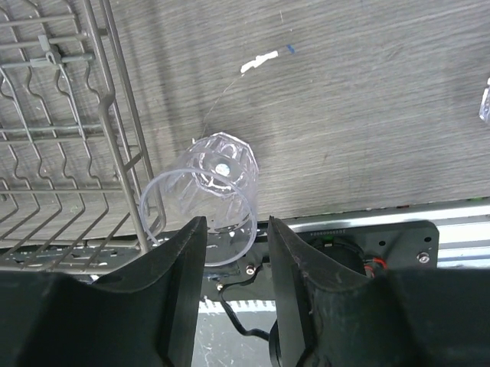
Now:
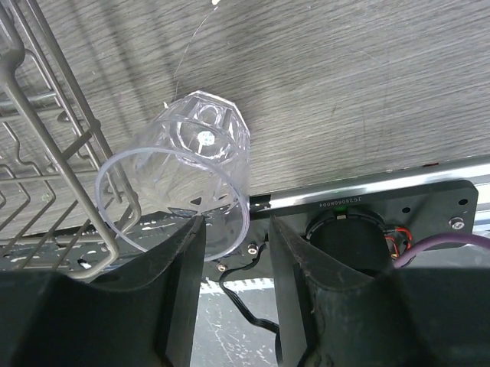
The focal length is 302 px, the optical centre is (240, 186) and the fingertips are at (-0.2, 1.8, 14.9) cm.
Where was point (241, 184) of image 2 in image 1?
[252, 204]
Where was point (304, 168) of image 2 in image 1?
[300, 201]
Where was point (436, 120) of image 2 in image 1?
[405, 171]
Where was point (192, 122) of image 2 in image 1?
[216, 154]
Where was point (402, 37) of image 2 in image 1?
[377, 108]
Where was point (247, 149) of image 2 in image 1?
[256, 181]
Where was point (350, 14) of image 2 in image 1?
[340, 89]
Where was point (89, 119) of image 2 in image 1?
[141, 145]
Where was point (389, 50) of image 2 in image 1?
[368, 116]
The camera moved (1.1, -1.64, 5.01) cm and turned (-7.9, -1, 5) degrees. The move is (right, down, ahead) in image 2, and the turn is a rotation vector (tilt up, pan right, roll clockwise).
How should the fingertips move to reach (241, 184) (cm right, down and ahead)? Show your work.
Same point in image 1: (252, 204)
Lens distortion: small
Without the rotation = (252, 204) rotated by (7.9, 1, -5) degrees = (257, 161)
Shift in y = 161 - 184 = -23 px
Pixels from centre = 161 - 186 = -25 px
Depth = (focal length × move down - pixels from centre × move ahead) / shift = (302 × (-1.64) - (-25) × 5.01) / (-23) = (-495.28 - (-125.25)) / (-23) = -370.03 / (-23) = 16.1 cm
Right of the camera = (x - centre x) × depth / focal length = (241 - 240) × 16.1 / 302 = 0.1 cm
Down from the camera = (y - centre y) × depth / focal length = (184 - 186) × 16.1 / 302 = -0.1 cm
From the fingertips = (right, down, depth) - fingertips = (0.1, -0.1, 16.1) - (-0.2, 1.8, 14.9) = (0.3, -1.9, 1.2) cm
Would the fingertips close on that exact spot? no
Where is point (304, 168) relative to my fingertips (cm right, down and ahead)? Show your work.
Same point in image 1: (300, 201)
Lens distortion: small
Without the rotation = (300, 201) rotated by (7.9, 1, -5) degrees = (305, 154)
Shift in y = 154 - 168 = -14 px
Pixels from centre = 154 - 186 = -32 px
Depth = (focal length × move down - pixels from centre × move ahead) / shift = (302 × (-1.64) - (-32) × 5.01) / (-14) = (-495.28 - (-160.32)) / (-14) = -334.96 / (-14) = 23.9 cm
Right of the camera = (x - centre x) × depth / focal length = (304 - 240) × 23.9 / 302 = 5.1 cm
Down from the camera = (y - centre y) × depth / focal length = (168 - 186) × 23.9 / 302 = -1.4 cm
From the fingertips = (right, down, depth) - fingertips = (5.1, -1.4, 23.9) - (-0.2, 1.8, 14.9) = (5.3, -3.2, 9.0) cm
Would the fingertips close on that exact spot? no
